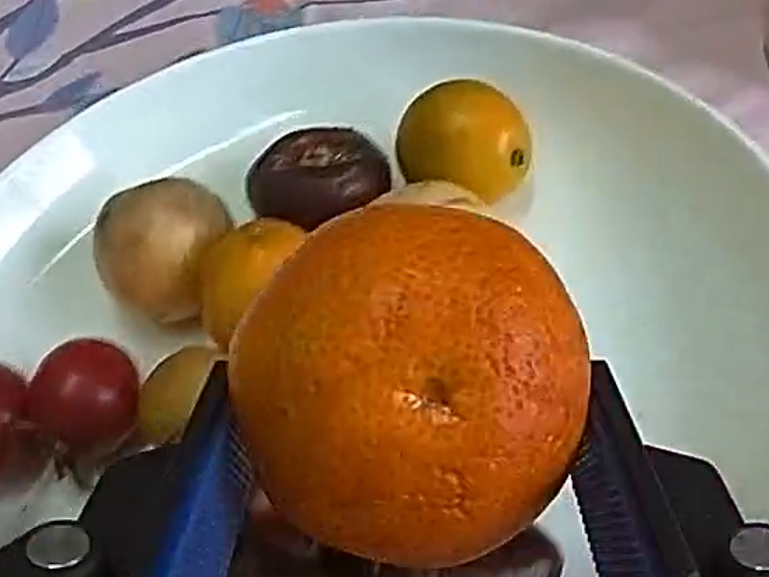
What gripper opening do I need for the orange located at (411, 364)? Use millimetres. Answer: About 43 mm
